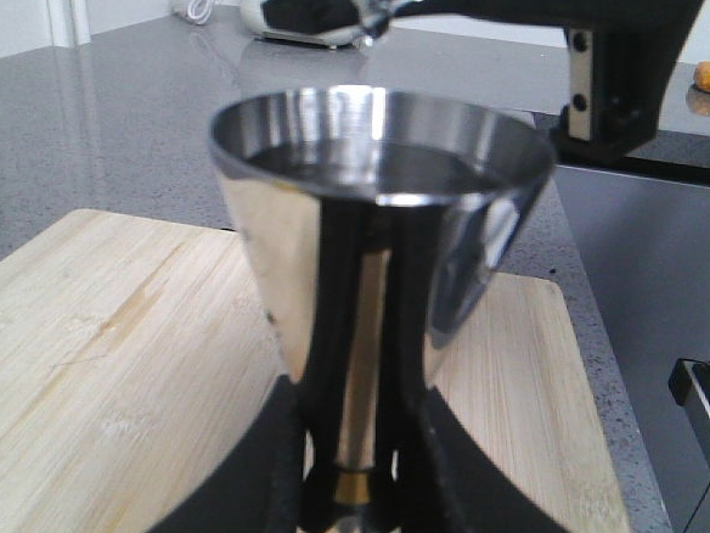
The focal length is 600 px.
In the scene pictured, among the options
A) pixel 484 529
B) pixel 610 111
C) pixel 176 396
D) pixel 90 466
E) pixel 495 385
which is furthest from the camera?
pixel 495 385

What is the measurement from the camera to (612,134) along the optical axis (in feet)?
0.48

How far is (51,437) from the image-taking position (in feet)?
0.67

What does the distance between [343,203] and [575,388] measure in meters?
0.22

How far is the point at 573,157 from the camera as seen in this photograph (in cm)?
15.6

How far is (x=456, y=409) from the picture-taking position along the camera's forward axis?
0.762 feet

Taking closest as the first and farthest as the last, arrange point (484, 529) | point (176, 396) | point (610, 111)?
point (484, 529)
point (610, 111)
point (176, 396)

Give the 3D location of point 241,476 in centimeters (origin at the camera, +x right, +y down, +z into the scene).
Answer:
(-1.4, 2.5, 7.4)

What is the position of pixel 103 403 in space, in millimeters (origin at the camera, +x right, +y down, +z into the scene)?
(-90, 49, 219)

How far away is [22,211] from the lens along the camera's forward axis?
380mm

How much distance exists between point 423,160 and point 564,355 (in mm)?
192

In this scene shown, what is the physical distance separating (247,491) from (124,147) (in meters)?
0.47

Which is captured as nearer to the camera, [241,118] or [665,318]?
[241,118]

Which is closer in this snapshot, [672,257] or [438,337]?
[438,337]

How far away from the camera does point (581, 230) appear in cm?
79.6

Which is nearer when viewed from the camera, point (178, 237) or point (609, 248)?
point (178, 237)

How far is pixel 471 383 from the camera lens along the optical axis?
0.812 feet

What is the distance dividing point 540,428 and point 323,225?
189 millimetres

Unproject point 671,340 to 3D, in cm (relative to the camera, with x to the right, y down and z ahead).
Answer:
(43.5, 10.1, 83.1)

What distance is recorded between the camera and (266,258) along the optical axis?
7.9cm

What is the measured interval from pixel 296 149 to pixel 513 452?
0.520 ft

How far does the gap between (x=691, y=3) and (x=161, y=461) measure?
0.19 meters

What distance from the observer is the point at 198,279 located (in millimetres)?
295
